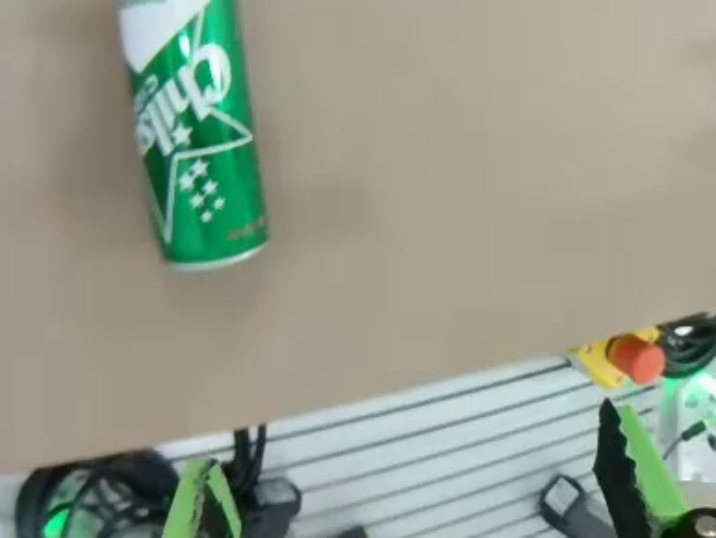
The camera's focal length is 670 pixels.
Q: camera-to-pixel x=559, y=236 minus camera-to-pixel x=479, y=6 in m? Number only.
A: 0.065
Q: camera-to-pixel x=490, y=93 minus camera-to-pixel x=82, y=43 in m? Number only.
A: 0.076
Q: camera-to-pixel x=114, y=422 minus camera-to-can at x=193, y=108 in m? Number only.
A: 0.086
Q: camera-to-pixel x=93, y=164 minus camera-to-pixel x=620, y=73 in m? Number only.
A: -0.080
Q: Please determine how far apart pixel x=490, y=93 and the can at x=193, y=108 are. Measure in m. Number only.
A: 0.174
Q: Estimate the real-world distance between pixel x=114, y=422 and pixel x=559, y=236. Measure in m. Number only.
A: 0.287
